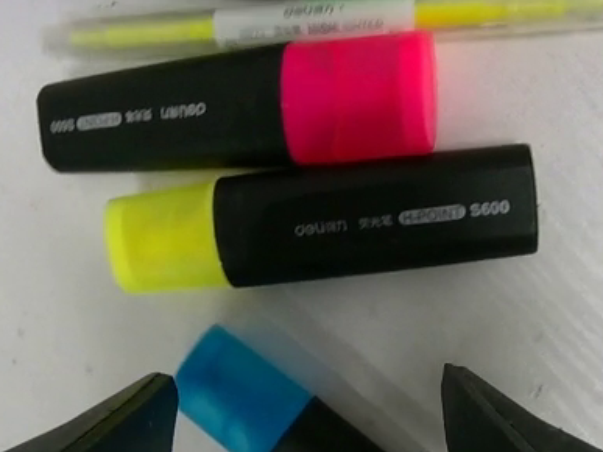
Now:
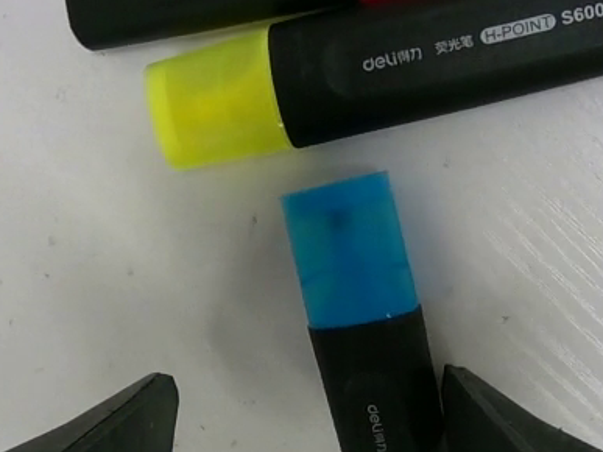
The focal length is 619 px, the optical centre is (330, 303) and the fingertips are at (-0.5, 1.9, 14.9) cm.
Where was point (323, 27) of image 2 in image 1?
[261, 191]
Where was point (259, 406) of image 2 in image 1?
out of view
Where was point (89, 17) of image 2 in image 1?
[59, 148]
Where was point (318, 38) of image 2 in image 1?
[257, 200]
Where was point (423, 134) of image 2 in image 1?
[349, 287]
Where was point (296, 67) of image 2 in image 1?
[236, 223]
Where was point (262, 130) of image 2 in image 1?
[204, 269]
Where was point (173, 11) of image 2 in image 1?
[134, 153]
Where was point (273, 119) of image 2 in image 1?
[214, 262]
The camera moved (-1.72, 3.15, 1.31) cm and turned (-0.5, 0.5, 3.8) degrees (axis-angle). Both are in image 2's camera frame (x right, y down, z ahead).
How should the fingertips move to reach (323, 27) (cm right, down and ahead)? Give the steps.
Match in image 1: (261, 191)
Lens distortion: small
With the camera's turn undone = (261, 191) rotated by (0.5, -0.5, -3.8) degrees = (248, 190)
Shift in y = 190 − 27 = 163 px
Pixels from centre = 190 − 303 = -113 px
Depth = (focal length × move down − pixels from centre × move ahead) / shift = (619 × 3.15 − (-113) × 1.31) / 163 = (1949.85 − (-148.03)) / 163 = 2097.88 / 163 = 12.9 cm
Right of the camera = (x − centre x) × depth / focal length = (323 − 330) × 12.9 / 619 = -0.1 cm
Down from the camera = (y − centre y) × depth / focal length = (27 − 303) × 12.9 / 619 = -5.8 cm
Offset = (right, down, depth) − fingertips = (-0.1, -5.8, 12.9) − (-0.5, 1.9, 14.9) = (0.4, -7.7, -2.0) cm
Between the fingers? no
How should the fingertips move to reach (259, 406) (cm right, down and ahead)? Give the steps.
Match in image 1: out of view, so can't triangulate
Depth by eye ≈ 16.9 cm
Right of the camera = (x − centre x) × depth / focal length = (259 − 330) × 16.9 / 619 = -1.9 cm
Down from the camera = (y − centre y) × depth / focal length = (406 − 303) × 16.9 / 619 = 2.8 cm
Offset = (right, down, depth) − fingertips = (-1.9, 2.8, 16.9) − (-0.5, 1.9, 14.9) = (-1.4, 0.9, 2.0) cm
Between the fingers? no
